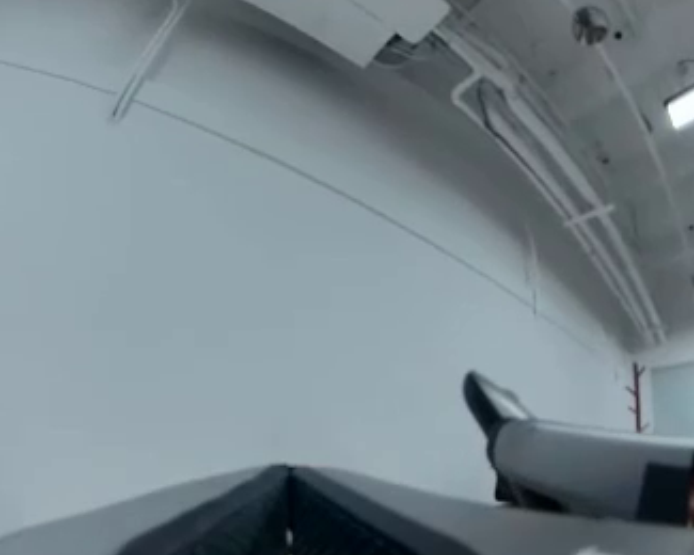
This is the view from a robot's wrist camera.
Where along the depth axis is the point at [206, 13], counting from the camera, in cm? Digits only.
126.4
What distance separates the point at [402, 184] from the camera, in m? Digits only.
1.646
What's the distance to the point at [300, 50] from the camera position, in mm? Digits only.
1556
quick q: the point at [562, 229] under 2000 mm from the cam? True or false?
false
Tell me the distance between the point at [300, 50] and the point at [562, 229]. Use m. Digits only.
2.906
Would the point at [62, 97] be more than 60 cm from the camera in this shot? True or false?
true
